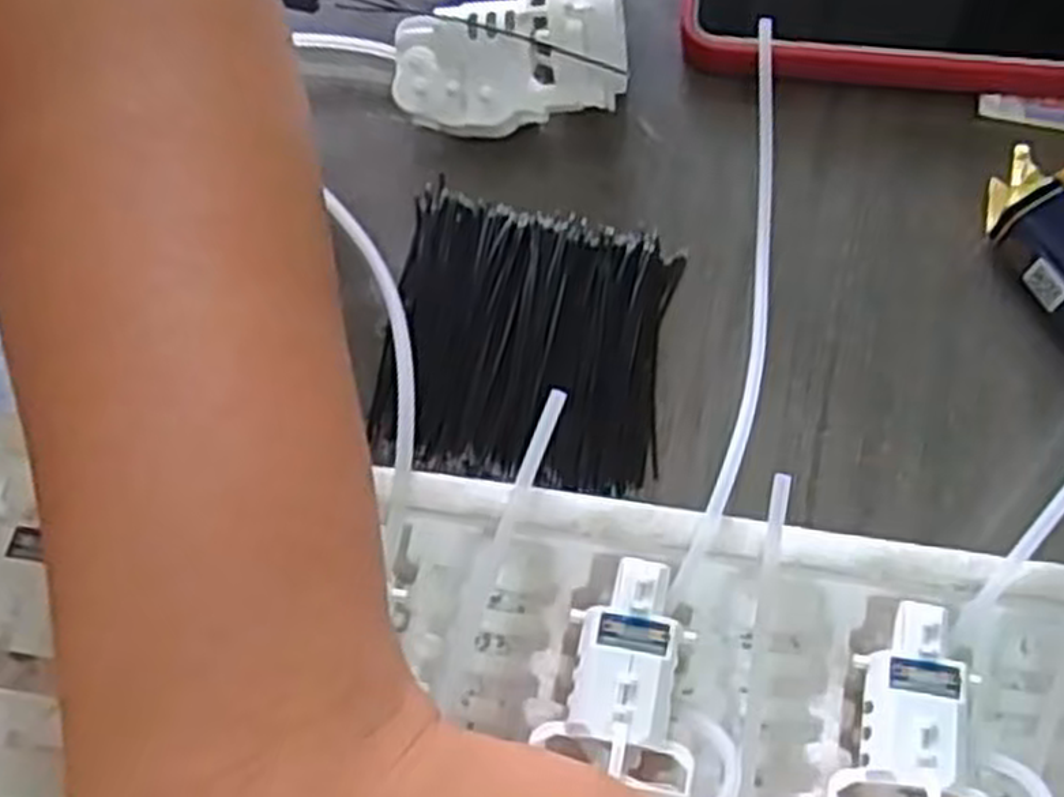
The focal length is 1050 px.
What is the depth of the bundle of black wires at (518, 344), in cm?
29.8
